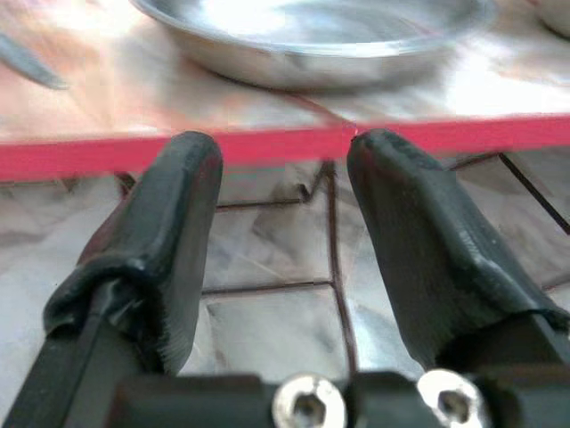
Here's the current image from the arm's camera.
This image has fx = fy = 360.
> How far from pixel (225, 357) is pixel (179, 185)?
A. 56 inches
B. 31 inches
B
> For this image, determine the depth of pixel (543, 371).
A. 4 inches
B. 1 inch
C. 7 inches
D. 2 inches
D
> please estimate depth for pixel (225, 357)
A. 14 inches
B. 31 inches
B
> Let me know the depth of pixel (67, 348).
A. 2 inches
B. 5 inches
A
